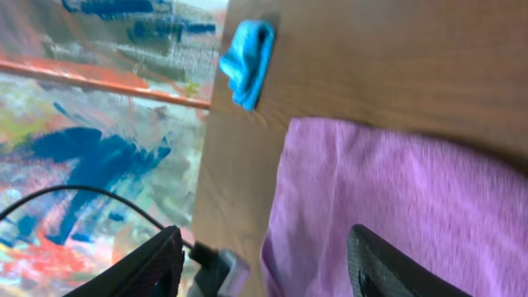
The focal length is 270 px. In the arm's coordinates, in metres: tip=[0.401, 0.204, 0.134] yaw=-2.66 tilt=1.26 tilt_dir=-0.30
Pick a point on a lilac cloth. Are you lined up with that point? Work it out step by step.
Lilac cloth: pixel (404, 184)
Spot straight below the gripper: (488, 241)
Offset right in the picture ≈ -0.046 m
Offset up in the picture ≈ 0.039 m
Picture right, in the arm's axes = (cos(yaw), sin(yaw)) = (cos(-2.66), sin(-2.66)) = (-0.886, -0.463)
Picture up, in the arm's axes = (-sin(yaw), cos(yaw)) = (0.463, -0.886)
Move = offset right × picture right + offset up × picture up = -0.046 × (-0.886, -0.463) + 0.039 × (0.463, -0.886) = (0.059, -0.013) m
Target = tip + move = (0.401, 0.204) + (0.059, -0.013) = (0.460, 0.191) m
Length of the move = √(0.059² + (-0.013)²) = 0.060 m
Lined up (within 0.02 m)? 0.060 ≥ 0.02, so no
